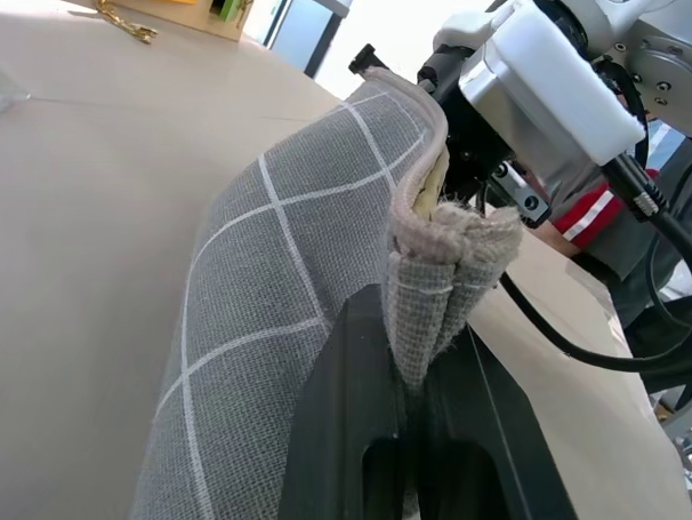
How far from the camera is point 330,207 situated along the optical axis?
0.119 meters

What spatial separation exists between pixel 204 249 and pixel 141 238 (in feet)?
0.238

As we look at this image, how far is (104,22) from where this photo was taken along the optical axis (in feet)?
1.289

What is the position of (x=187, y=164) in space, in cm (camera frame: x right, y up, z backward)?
(-9.0, 5.5, -25.9)

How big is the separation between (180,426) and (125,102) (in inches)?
10.29

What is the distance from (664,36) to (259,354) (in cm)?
20.2

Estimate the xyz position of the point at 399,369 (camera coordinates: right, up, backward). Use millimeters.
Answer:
(8, -16, -64)

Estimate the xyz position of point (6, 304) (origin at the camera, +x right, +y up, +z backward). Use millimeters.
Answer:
(-99, -13, -131)

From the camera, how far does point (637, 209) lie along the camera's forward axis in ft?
0.409

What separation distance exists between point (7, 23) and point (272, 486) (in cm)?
35.3

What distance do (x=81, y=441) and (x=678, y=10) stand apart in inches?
9.82

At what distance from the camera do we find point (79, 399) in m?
0.118

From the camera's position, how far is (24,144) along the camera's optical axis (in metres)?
0.200

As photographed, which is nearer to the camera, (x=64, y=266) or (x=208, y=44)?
(x=64, y=266)

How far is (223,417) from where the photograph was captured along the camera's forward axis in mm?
84

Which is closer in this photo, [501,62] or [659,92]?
[501,62]

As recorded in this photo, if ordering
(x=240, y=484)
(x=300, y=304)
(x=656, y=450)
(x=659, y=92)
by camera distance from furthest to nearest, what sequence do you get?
1. (x=656, y=450)
2. (x=659, y=92)
3. (x=300, y=304)
4. (x=240, y=484)

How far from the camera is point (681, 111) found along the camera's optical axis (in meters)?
0.204

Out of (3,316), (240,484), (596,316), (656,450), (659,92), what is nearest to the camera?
(240,484)

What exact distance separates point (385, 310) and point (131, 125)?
252 millimetres

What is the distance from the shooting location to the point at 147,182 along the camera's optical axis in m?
0.224

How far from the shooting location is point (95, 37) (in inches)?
13.87

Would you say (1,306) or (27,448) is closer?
(27,448)
